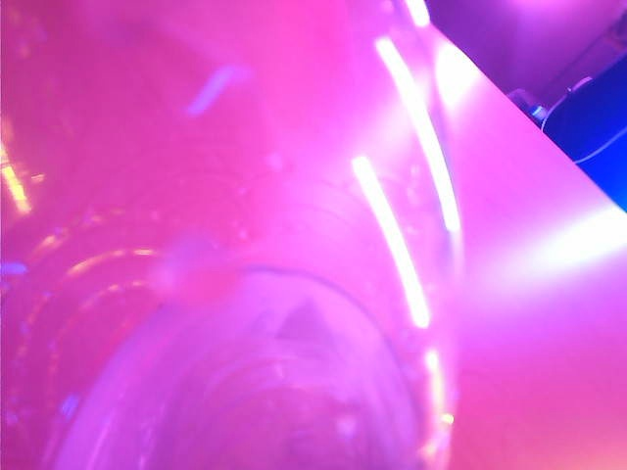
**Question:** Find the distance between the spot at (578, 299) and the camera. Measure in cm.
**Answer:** From the viewpoint of this photo, the spot at (578, 299) is 42.4 cm away.

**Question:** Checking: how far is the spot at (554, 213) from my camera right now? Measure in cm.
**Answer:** Looking through the camera, the spot at (554, 213) is about 48.7 cm away.

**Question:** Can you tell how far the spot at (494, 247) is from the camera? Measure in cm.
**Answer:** The depth of the spot at (494, 247) is 40.2 cm.

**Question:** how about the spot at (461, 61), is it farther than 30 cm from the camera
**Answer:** yes

